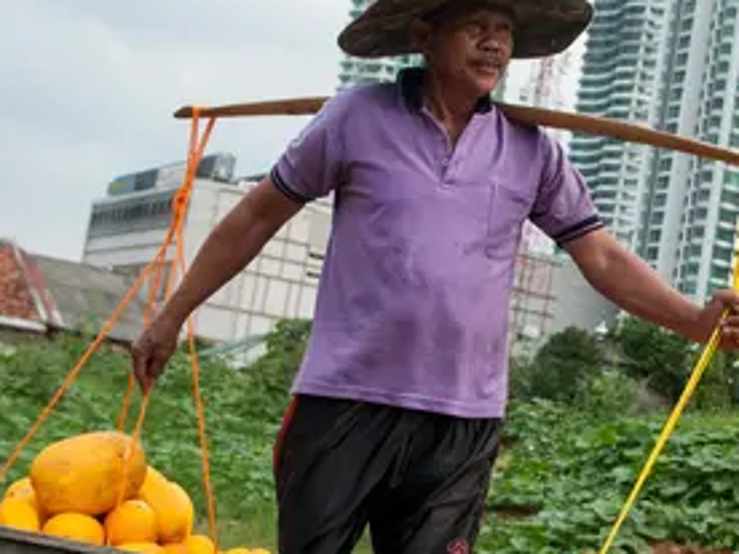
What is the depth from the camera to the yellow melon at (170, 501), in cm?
349.8
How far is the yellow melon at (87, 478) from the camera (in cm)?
329.1
